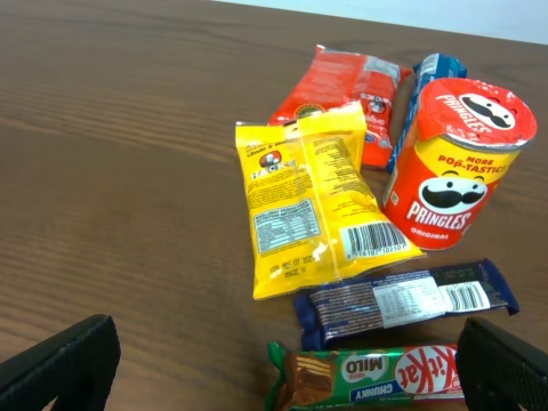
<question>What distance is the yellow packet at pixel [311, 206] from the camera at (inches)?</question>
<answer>9.9 in</answer>
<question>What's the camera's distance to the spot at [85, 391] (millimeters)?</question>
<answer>85 mm</answer>
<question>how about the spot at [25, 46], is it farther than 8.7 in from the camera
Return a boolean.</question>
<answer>true</answer>
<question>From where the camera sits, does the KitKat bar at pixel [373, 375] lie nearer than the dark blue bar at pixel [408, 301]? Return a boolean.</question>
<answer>true</answer>
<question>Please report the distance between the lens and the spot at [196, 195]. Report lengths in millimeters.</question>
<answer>300 mm</answer>
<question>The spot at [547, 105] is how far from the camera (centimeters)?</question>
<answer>40.8 cm</answer>
